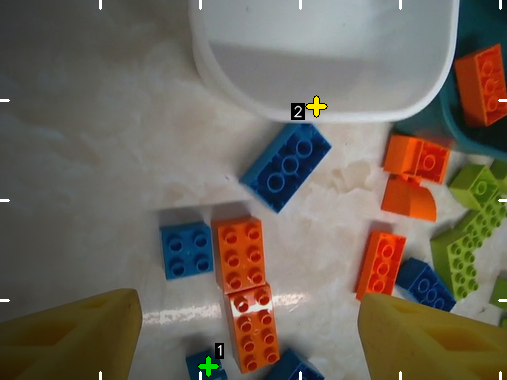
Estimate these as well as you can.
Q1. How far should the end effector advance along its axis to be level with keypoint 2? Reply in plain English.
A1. In the gripper's forward direction, the gap from the tips to keypoint 2 measures 4 inches.

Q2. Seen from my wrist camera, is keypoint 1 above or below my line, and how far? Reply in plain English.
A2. In gripper coordinates, the vertical delta from the gripper's pointing axis to keypoint 1 is 5 inches down.

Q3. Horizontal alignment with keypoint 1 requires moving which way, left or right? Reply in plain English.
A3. In this image, keypoint 1 sits on the gripper's left.

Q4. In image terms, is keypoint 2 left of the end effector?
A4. Nope.

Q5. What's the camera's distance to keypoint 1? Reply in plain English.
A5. The range from the camera to keypoint 1 is 9 inches.

